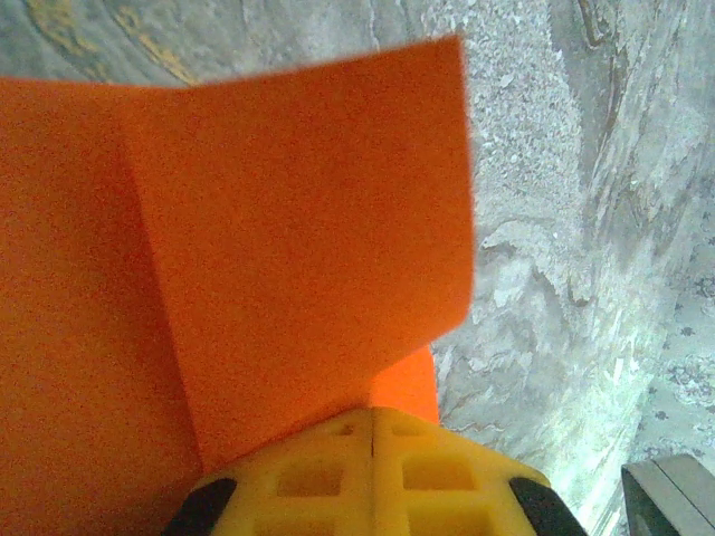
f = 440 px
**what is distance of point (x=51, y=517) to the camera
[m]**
I'd estimate 0.051 m.

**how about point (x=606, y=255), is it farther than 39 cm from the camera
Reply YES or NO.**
NO

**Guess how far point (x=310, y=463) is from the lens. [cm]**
It's 7.1 cm away.

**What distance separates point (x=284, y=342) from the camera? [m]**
Looks like 0.068 m.

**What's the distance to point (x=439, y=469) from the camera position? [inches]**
Its depth is about 2.8 in.

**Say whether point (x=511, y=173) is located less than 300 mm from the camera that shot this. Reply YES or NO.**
YES

